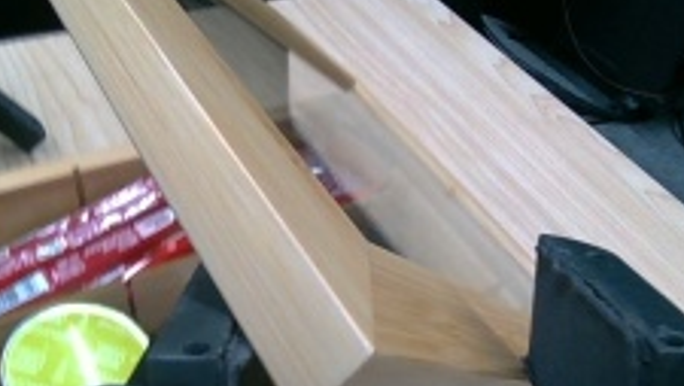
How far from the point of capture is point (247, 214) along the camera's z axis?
7.7cm

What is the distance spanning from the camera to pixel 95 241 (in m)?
0.29

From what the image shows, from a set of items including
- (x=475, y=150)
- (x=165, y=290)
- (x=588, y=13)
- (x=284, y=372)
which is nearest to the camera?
(x=284, y=372)

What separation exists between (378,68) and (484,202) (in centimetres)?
15.7

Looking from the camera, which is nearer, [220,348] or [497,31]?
[220,348]

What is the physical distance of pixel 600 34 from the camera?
63.43 inches

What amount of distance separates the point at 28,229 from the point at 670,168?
62.64 inches

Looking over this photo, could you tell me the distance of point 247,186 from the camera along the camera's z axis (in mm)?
78

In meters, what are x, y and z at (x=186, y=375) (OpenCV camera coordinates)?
(-0.017, 0.020, 0.070)

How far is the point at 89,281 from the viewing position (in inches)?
10.91

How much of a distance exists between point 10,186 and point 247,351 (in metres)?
0.25

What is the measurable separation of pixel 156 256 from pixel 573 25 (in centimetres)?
156.1

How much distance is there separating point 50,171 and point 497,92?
1.159ft

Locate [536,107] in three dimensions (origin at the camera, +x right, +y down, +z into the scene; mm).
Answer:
(153, -66, 526)

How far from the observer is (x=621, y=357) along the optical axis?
74 millimetres

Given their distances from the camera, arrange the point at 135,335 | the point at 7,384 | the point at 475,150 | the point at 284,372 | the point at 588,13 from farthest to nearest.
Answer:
the point at 588,13 > the point at 475,150 > the point at 135,335 > the point at 7,384 > the point at 284,372

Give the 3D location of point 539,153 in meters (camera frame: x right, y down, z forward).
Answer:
(0.144, -0.028, 0.484)

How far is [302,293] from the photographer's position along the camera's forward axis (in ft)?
0.24

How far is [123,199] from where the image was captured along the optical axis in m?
0.31

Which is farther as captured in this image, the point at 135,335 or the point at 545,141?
the point at 545,141

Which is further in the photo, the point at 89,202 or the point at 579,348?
the point at 89,202

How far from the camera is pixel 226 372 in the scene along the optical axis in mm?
70

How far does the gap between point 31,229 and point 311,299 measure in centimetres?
27.2
